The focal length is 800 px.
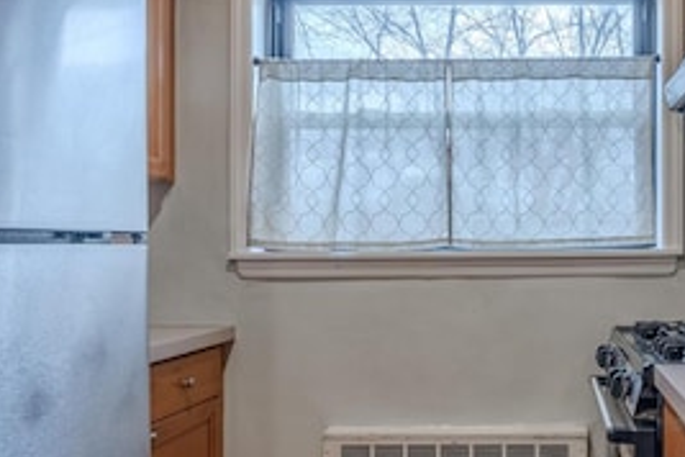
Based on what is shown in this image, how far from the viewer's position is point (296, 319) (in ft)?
8.50

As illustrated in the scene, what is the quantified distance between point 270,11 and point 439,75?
2.05 ft

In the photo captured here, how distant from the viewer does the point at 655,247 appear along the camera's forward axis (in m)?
2.36

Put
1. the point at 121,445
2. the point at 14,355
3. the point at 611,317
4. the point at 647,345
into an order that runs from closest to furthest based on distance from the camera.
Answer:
the point at 14,355 < the point at 121,445 < the point at 647,345 < the point at 611,317

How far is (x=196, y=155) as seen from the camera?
2.70 meters

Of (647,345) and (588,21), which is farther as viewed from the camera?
(588,21)

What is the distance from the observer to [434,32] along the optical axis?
2.68 m

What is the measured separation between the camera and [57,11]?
118 centimetres

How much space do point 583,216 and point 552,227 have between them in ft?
0.34

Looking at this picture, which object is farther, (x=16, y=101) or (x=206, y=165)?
(x=206, y=165)

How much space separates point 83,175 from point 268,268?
55.3 inches

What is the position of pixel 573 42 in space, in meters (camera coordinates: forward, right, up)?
(2.58, 0.76, 0.61)

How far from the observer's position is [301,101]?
8.63 ft

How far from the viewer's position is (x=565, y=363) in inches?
94.2

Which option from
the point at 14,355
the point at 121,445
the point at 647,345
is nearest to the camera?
the point at 14,355

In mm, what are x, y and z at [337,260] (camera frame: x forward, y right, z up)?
(2561, -2, -104)

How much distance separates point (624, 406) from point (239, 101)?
158 cm

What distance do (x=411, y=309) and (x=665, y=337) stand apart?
0.86 m

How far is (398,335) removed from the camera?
2524mm

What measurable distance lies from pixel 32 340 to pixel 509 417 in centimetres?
166

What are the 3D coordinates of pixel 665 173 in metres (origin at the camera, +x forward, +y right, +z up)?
(2.35, 1.00, 0.18)

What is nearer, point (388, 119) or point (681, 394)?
point (681, 394)

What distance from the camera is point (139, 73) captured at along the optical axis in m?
1.40
